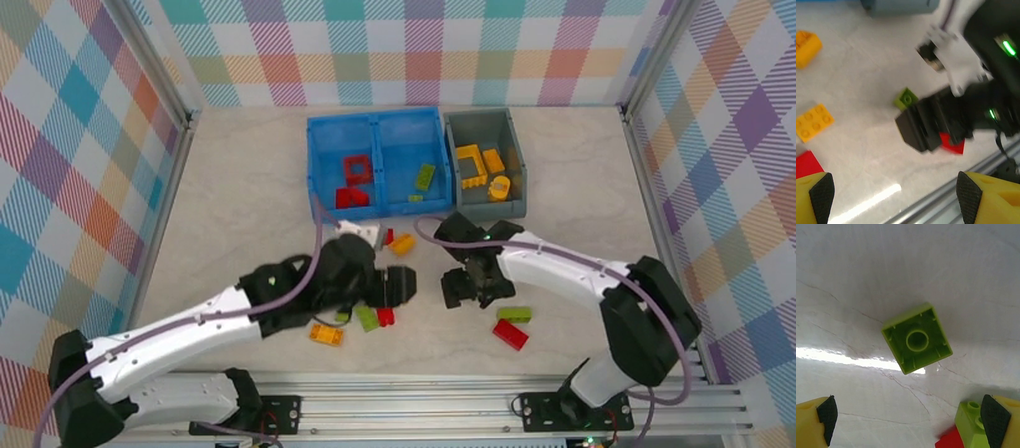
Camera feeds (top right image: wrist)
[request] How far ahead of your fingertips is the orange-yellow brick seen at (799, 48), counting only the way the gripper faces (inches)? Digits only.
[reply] 7.1
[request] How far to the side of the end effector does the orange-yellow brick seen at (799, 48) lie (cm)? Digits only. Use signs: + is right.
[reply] -12.3
